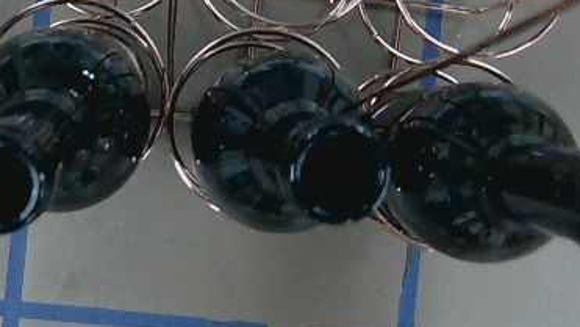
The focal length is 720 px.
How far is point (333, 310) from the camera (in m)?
0.437
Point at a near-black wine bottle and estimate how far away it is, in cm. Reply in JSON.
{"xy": [57, 102], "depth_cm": 22.9}
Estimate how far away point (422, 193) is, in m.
0.284
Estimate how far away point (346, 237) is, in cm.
43.7
